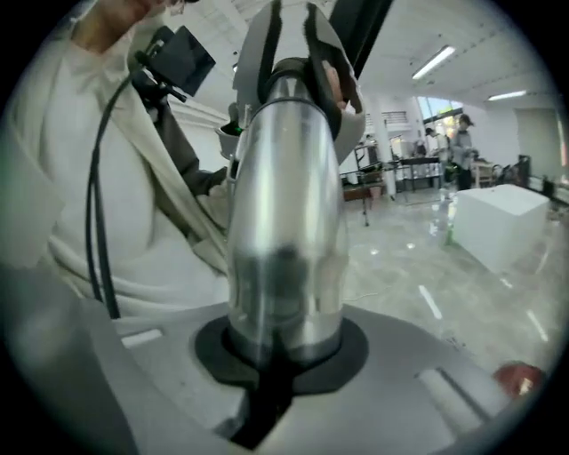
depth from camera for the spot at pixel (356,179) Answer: approximately 332.6 cm
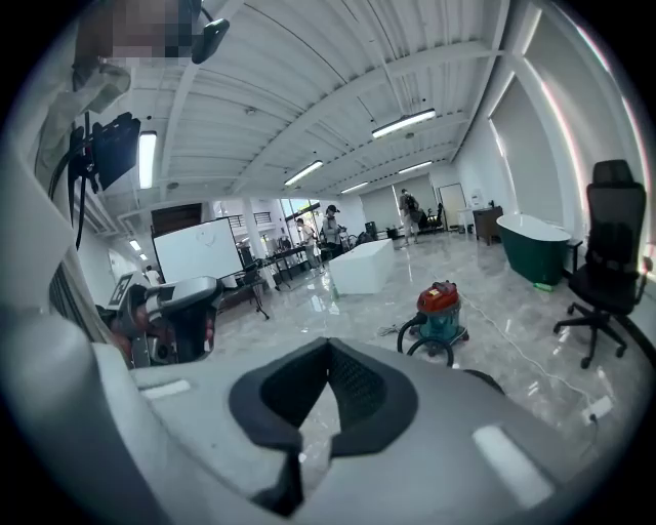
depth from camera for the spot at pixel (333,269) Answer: approximately 232.2 cm
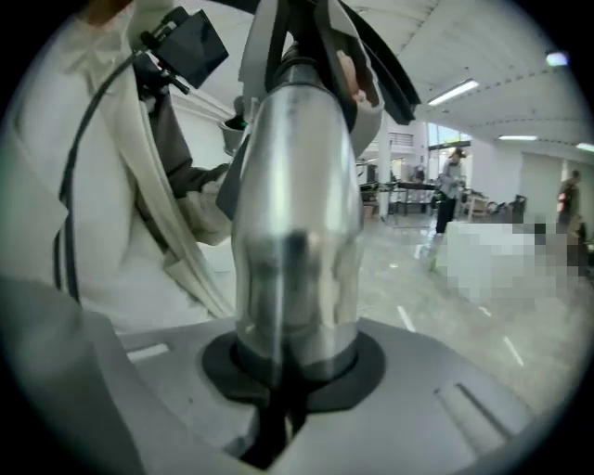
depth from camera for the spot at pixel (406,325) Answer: approximately 77.6 cm
